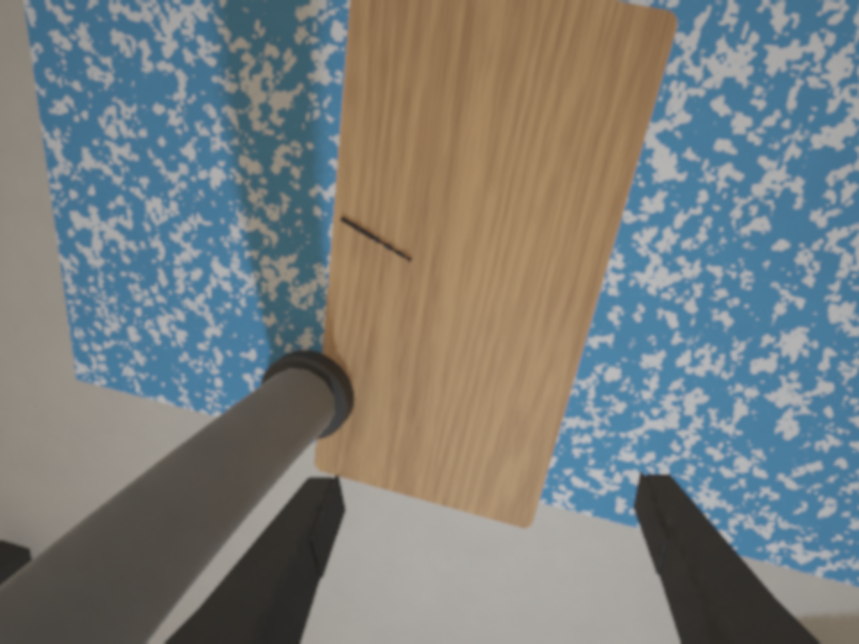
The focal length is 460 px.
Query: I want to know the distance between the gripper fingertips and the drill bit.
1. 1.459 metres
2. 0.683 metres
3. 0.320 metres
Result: 3
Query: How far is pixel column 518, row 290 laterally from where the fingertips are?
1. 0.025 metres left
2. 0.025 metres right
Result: 2
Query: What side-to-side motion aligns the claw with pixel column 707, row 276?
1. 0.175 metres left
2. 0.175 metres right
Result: 2
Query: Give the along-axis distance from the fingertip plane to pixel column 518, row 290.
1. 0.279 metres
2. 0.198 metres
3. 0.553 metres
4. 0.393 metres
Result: 1
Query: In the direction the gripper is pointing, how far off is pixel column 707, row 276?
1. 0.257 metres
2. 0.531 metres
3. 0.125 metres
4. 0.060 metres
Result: 1
